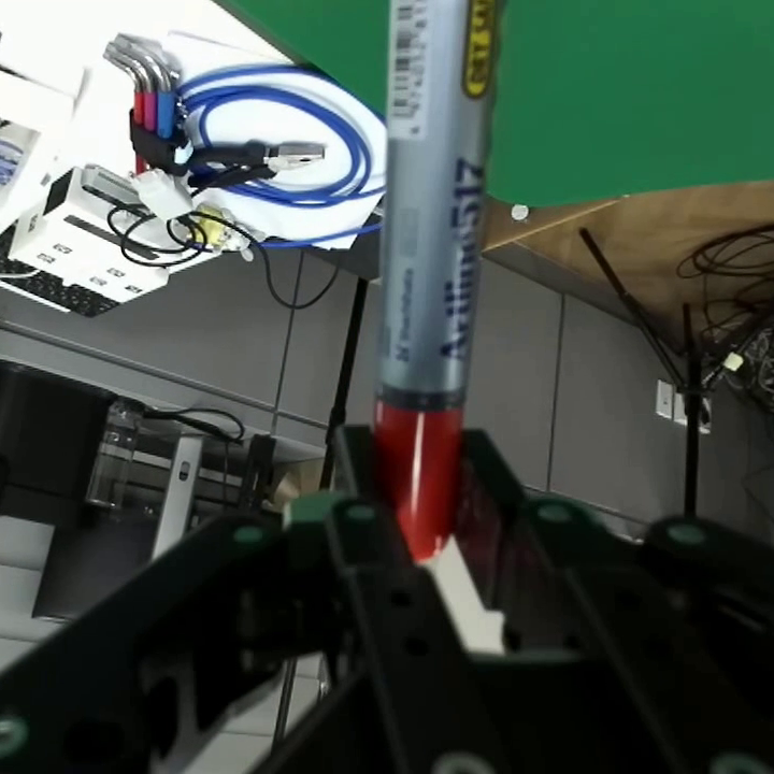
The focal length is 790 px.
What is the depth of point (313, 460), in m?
2.020
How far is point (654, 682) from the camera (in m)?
0.082
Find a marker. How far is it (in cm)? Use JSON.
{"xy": [445, 30], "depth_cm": 12.2}
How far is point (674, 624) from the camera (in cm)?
9.3
